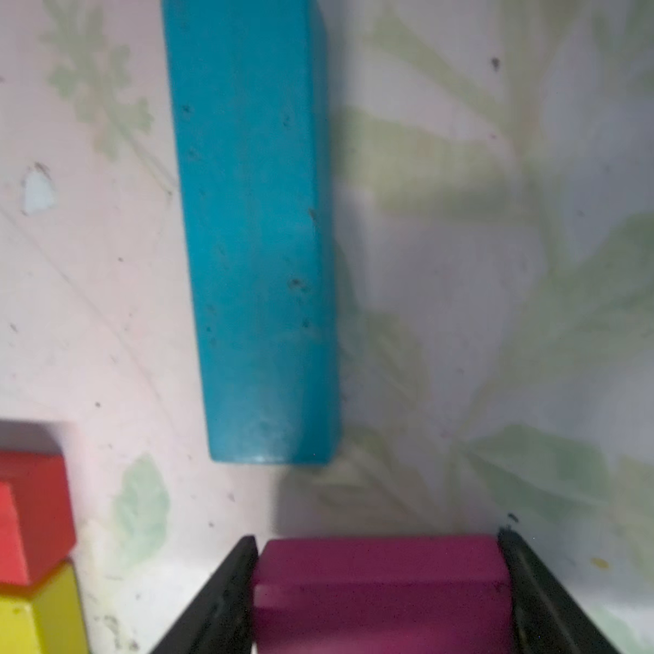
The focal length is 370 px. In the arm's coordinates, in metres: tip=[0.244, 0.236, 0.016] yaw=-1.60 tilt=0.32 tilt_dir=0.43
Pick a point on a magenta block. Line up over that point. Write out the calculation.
Magenta block: at (344, 595)
Spot straight below the gripper: (369, 545)
Offset right in the image ≈ -0.003 m
Offset up in the image ≈ 0.000 m
Image right, in the arm's axes = (cos(yaw), sin(yaw)) = (cos(-1.60), sin(-1.60)) = (-0.029, -1.000)
Image up, in the arm's axes = (-sin(yaw), cos(yaw)) = (1.000, -0.029)
Move = offset right × image right + offset up × image up = -0.003 × (-0.029, -1.000) + 0.000 × (1.000, -0.029) = (0.000, 0.003) m
Goal = tip + move = (0.244, 0.236) + (0.000, 0.003) = (0.244, 0.239) m
Length of the move = √(0.000² + 0.003²) = 0.003 m
Already lined up (within 0.02 m)? 0.003 < 0.02, so yes
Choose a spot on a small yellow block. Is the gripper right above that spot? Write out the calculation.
Small yellow block: at (6, 618)
Spot straight below the gripper: (369, 545)
Offset right in the image ≈ -0.100 m
Offset up in the image ≈ -0.026 m
Image right, in the arm's axes = (cos(yaw), sin(yaw)) = (cos(-1.60), sin(-1.60)) = (-0.029, -1.000)
Image up, in the arm's axes = (-sin(yaw), cos(yaw)) = (1.000, -0.029)
Move = offset right × image right + offset up × image up = -0.100 × (-0.029, -1.000) + (-0.026) × (1.000, -0.029) = (-0.023, 0.101) m
Goal = tip + move = (0.244, 0.236) + (-0.023, 0.101) = (0.221, 0.337) m
Length of the move = √((-0.023)² + 0.101²) = 0.104 m
Lined up (within 0.02 m)? 0.104 ≥ 0.02, so no
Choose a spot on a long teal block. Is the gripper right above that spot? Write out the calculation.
Long teal block: at (246, 48)
Spot straight below the gripper: (369, 545)
Offset right in the image ≈ -0.023 m
Offset up in the image ≈ 0.103 m
Image right, in the arm's axes = (cos(yaw), sin(yaw)) = (cos(-1.60), sin(-1.60)) = (-0.029, -1.000)
Image up, in the arm's axes = (-sin(yaw), cos(yaw)) = (1.000, -0.029)
Move = offset right × image right + offset up × image up = -0.023 × (-0.029, -1.000) + 0.103 × (1.000, -0.029) = (0.104, 0.020) m
Goal = tip + move = (0.244, 0.236) + (0.104, 0.020) = (0.348, 0.256) m
Length of the move = √(0.104² + 0.020²) = 0.106 m
Lined up (within 0.02 m)? 0.106 ≥ 0.02, so no
